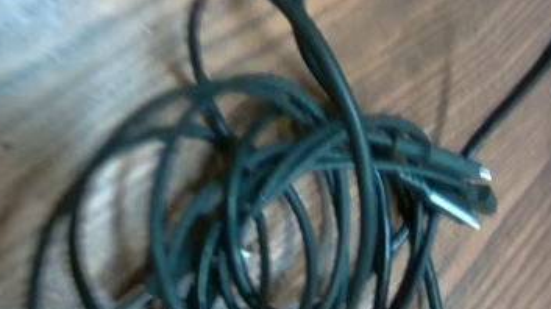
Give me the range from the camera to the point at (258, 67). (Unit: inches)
6.9 inches
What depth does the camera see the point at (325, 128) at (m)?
0.172 metres
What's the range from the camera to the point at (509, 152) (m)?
0.241 metres
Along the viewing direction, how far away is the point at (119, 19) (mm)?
152 millimetres
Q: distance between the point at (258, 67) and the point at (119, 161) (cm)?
5.8 centimetres
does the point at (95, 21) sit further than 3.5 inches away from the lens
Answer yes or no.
yes
